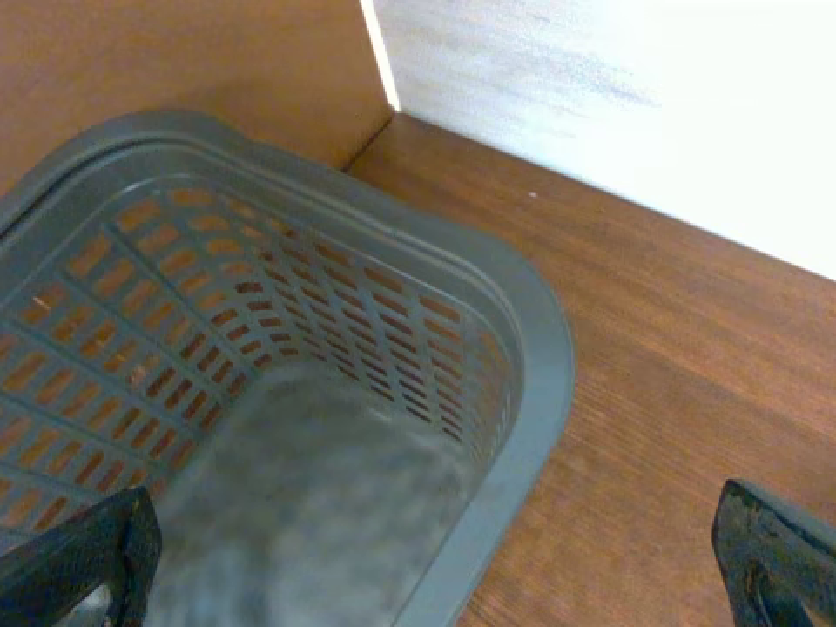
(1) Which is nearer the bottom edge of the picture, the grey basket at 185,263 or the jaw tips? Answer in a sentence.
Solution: The jaw tips are closer to the bottom edge than the grey basket at 185,263.
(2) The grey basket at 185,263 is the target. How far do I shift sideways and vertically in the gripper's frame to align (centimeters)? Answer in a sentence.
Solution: To center the grey basket at 185,263 on the tool axis, the gripper moves 18.0 cm left and 7.0 cm down.
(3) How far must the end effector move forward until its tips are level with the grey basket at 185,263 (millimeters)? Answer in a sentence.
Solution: Projected onto the approach axis, the distance from the fingertips to the grey basket at 185,263 comes to 300 mm.
